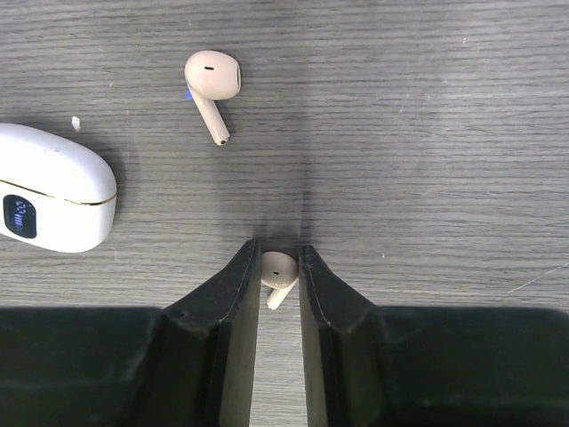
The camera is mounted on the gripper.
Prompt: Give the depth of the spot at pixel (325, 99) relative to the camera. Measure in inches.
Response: The spot at pixel (325, 99) sits 4.8 inches from the camera.

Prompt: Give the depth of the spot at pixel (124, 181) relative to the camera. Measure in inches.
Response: The spot at pixel (124, 181) sits 5.6 inches from the camera.

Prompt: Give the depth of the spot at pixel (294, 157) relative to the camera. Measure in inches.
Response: The spot at pixel (294, 157) sits 5.2 inches from the camera.

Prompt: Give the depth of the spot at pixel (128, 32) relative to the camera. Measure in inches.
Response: The spot at pixel (128, 32) sits 4.6 inches from the camera.

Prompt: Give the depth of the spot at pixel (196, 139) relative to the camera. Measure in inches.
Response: The spot at pixel (196, 139) sits 5.2 inches from the camera.

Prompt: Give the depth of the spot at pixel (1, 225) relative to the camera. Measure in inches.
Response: The spot at pixel (1, 225) sits 5.1 inches from the camera.

